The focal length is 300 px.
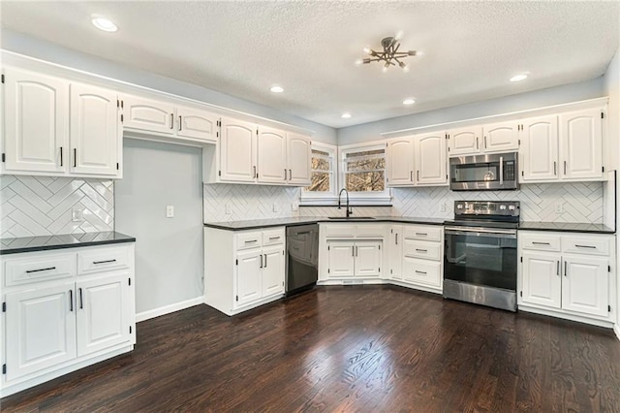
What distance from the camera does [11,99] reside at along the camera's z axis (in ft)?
7.06

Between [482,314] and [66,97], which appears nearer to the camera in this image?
[66,97]

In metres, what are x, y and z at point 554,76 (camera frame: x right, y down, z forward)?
(2.64, -1.41, 3.26)

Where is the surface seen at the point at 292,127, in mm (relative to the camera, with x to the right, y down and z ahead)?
(-252, -1111, 4246)

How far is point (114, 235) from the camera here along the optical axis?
2.62 metres

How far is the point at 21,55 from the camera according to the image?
2.14m

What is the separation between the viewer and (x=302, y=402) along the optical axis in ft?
6.12

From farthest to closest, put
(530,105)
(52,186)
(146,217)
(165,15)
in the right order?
(530,105)
(146,217)
(52,186)
(165,15)

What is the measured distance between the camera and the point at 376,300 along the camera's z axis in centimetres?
372

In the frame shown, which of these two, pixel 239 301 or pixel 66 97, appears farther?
pixel 239 301

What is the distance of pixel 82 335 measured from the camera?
2.25 meters

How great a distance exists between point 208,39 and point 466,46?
2187 millimetres

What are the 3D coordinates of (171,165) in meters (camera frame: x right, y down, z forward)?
(-1.53, -0.46, 3.36)

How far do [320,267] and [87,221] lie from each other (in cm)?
278

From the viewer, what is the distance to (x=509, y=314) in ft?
10.8

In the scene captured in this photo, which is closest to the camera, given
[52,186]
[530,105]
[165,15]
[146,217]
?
[165,15]

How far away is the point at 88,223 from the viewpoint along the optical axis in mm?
2760

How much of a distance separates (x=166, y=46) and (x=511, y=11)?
269cm

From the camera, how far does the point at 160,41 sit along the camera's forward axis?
2.51 m

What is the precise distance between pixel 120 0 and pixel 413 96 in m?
3.21

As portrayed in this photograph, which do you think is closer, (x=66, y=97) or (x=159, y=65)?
(x=66, y=97)

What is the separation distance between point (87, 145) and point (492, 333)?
3.94 m

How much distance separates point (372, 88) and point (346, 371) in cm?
302
